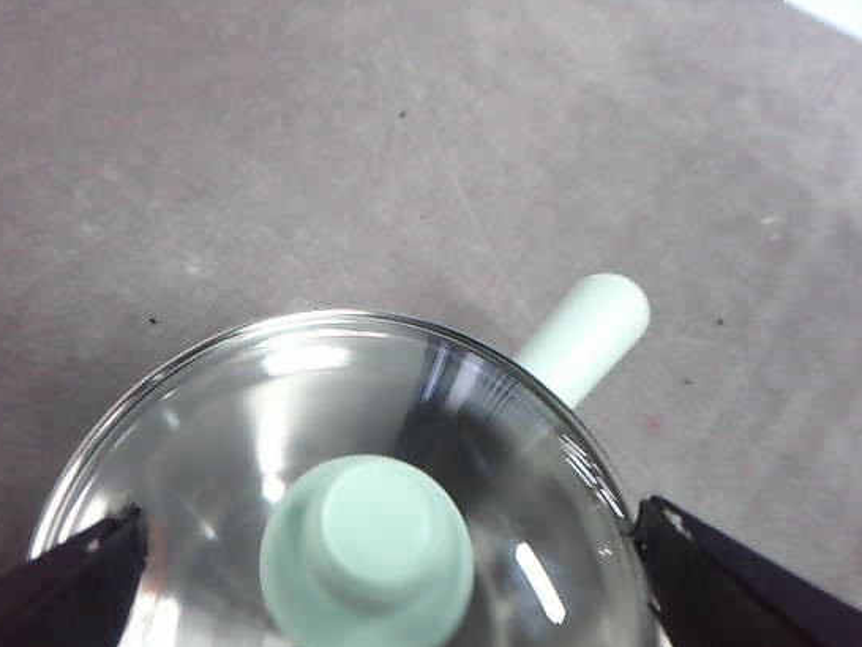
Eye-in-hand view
The real-world width of the knob at pixel (x=368, y=560) is close to 1.8 inches.
Measured from the camera, the knob at pixel (x=368, y=560) is 5.8 inches away.
